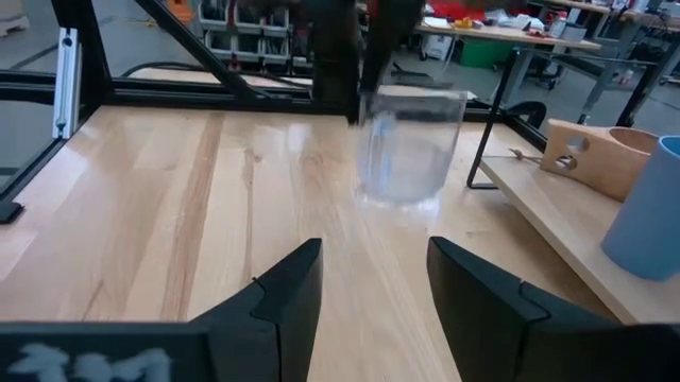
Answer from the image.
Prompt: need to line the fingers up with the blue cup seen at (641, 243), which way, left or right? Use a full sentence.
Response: To reach the blue cup seen at (641, 243), the hand has to go right.

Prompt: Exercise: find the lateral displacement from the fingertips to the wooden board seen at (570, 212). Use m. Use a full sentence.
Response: Measured sideways from the fingers, the position of the wooden board seen at (570, 212) is 0.236 metres to the right.

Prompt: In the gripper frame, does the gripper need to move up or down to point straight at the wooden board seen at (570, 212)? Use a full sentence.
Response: In the gripper's own frame, pointing straight at the wooden board seen at (570, 212) requires the gripper to move down.

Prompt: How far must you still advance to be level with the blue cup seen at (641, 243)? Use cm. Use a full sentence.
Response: The forward distance from the fingertips along the tool axis to the blue cup seen at (641, 243) is 15.7 centimetres.

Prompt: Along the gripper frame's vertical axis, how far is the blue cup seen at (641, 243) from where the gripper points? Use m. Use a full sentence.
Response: For the arm to point straight at the blue cup seen at (641, 243), its up/down shift in the gripper's frame is 0.085 metres down.

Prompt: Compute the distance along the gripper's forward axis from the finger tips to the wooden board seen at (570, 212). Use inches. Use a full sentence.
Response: In the gripper's forward direction, the gap from the tips to the wooden board seen at (570, 212) measures 9.5 inches.

